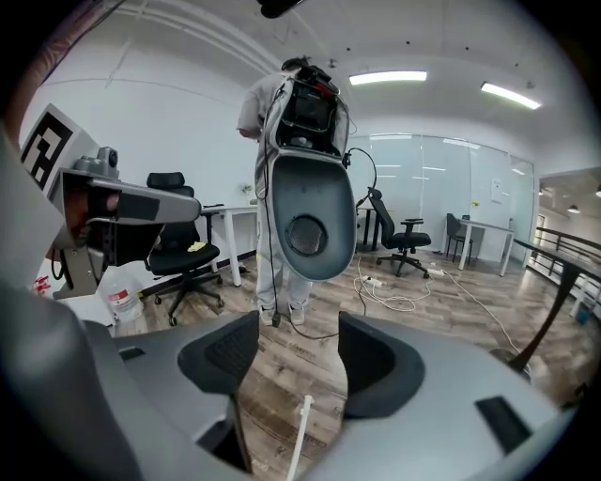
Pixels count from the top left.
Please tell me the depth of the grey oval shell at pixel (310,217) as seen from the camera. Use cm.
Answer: That's 53.1 cm.
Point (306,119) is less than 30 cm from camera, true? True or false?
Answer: False.
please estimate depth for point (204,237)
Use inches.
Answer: It's about 55.5 in away.
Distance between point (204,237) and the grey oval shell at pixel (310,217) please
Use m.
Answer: Around 1.413 m, point to point.
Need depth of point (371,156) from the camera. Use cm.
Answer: The depth is 252.5 cm.
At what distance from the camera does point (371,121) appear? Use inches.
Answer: Close to 90.9 in.
